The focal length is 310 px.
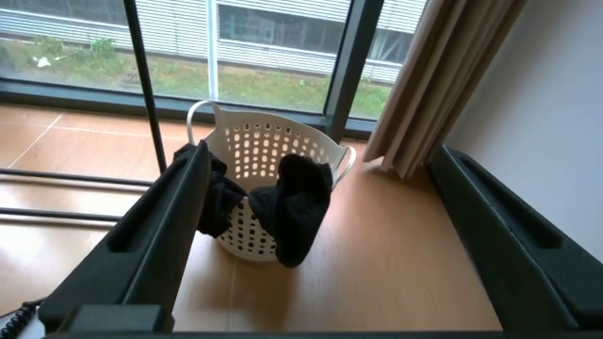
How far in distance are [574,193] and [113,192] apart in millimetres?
1336

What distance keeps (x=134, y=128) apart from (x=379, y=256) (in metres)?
1.098

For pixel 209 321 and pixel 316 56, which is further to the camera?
pixel 316 56

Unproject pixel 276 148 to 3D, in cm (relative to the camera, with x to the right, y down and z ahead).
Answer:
(-8.2, -7.6, 107.2)

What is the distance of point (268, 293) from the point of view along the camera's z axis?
0.852m

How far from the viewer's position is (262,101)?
1462 millimetres

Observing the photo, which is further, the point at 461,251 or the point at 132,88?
the point at 132,88

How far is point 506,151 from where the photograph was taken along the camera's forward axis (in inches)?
38.34

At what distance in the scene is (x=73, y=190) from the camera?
3.318 feet

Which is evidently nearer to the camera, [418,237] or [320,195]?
[320,195]

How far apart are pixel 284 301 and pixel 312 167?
0.404 m

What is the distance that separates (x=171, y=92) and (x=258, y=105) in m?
0.406

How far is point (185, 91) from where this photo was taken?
1417mm

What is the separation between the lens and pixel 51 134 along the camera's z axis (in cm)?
118.8

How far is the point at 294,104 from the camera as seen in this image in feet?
4.882

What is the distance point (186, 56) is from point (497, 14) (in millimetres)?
1157

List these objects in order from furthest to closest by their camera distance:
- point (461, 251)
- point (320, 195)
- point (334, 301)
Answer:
point (461, 251) → point (334, 301) → point (320, 195)

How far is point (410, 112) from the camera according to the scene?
114.8 cm

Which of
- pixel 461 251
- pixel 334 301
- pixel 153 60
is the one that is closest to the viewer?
pixel 334 301

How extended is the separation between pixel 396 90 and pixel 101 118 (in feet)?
4.024

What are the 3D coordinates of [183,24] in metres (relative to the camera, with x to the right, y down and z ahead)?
(-0.471, -0.586, 1.228)

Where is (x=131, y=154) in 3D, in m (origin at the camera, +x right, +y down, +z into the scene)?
(-0.645, -0.058, 1.166)

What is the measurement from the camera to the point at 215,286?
0.845m
